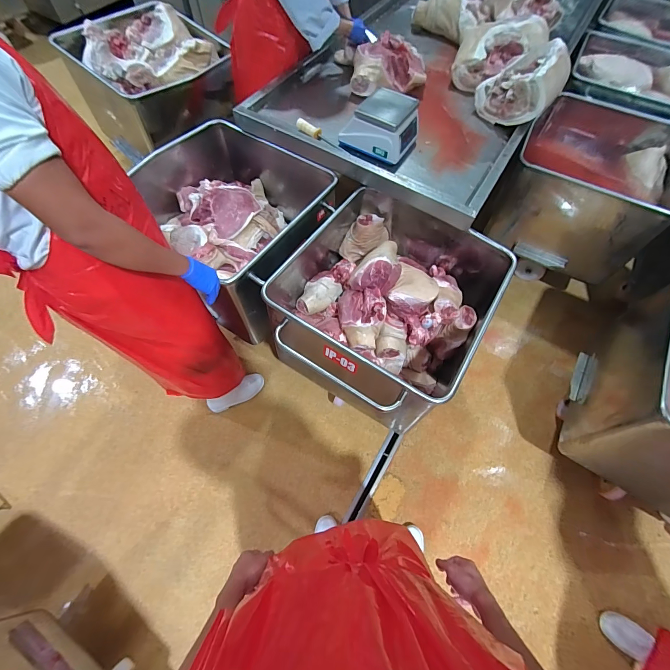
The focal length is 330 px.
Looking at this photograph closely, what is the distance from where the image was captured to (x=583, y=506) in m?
1.40

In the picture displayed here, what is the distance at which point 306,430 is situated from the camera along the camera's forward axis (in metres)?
1.47

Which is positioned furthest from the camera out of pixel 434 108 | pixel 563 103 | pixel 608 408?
pixel 563 103

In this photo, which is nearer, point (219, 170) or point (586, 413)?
point (586, 413)

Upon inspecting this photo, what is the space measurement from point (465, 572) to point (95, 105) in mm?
2605

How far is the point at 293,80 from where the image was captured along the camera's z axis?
1.47 metres

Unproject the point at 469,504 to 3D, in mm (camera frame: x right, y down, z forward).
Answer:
(542, 684, 1353)

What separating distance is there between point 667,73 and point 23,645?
11.625ft

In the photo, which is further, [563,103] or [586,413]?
[563,103]

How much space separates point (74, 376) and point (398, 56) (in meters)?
2.03

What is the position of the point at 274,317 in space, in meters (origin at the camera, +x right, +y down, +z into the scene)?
(-0.200, -0.057, 1.104)

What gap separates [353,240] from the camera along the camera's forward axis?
136.4 cm

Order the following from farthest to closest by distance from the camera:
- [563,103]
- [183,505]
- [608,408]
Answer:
[563,103], [183,505], [608,408]

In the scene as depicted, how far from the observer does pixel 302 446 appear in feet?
4.72

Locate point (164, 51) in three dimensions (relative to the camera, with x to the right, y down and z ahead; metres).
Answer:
(-0.822, -1.365, 1.612)

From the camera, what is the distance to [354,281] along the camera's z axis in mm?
1139

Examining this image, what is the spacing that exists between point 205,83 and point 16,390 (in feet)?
5.60

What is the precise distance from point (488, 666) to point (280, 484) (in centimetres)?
120.9

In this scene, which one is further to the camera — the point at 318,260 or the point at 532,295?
the point at 532,295

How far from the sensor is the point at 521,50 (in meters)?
1.45

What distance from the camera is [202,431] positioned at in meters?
1.44

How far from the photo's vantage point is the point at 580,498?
55.11 inches

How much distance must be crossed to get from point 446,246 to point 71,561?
1.83 metres
